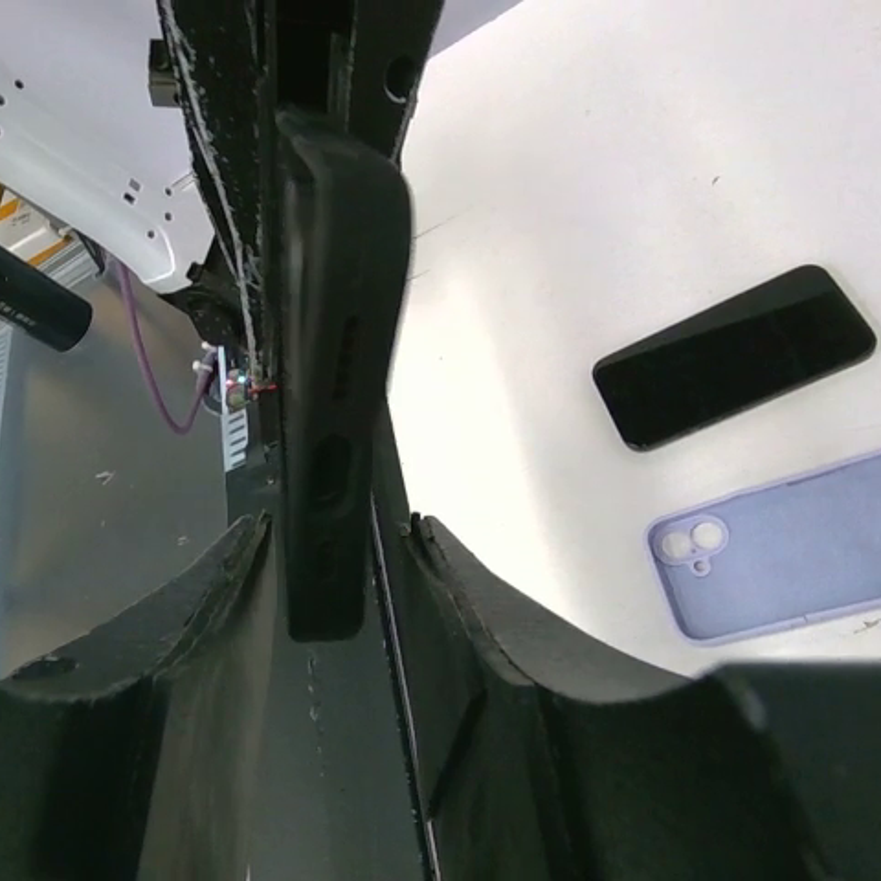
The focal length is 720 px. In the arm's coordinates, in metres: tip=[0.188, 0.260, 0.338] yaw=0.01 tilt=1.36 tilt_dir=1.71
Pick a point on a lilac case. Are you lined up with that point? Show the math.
Lilac case: pixel (830, 542)
Spot straight below the gripper: (639, 688)
Gap right in the image ≈ 0.108 m
Gap up in the image ≈ 0.066 m
Image right, in the arm's axes = (cos(yaw), sin(yaw)) = (cos(0.01), sin(0.01)) = (1.000, 0.010)
Image up, in the arm's axes = (-sin(yaw), cos(yaw)) = (-0.010, 1.000)
Move = gap right · image right + gap up · image up = 0.108 · (1.000, 0.010) + 0.066 · (-0.010, 1.000) = (0.107, 0.067) m
New position = tip + move = (0.188, 0.260) + (0.107, 0.067) = (0.295, 0.327) m
Length of the move = √(0.107² + 0.067²) = 0.126 m
Lined up (within 0.02 m)? 0.126 ≥ 0.02, so no
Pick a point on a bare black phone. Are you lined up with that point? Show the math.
Bare black phone: pixel (790, 331)
Spot straight below the gripper: (639, 688)
Gap right in the image ≈ 0.119 m
Gap up in the image ≈ 0.192 m
Image right, in the arm's axes = (cos(yaw), sin(yaw)) = (cos(0.01), sin(0.01)) = (1.000, 0.010)
Image up, in the arm's axes = (-sin(yaw), cos(yaw)) = (-0.010, 1.000)
Move = gap right · image right + gap up · image up = 0.119 · (1.000, 0.010) + 0.192 · (-0.010, 1.000) = (0.117, 0.193) m
New position = tip + move = (0.188, 0.260) + (0.117, 0.193) = (0.305, 0.453) m
Length of the move = √(0.117² + 0.193²) = 0.226 m
Lined up (within 0.02 m)? 0.226 ≥ 0.02, so no
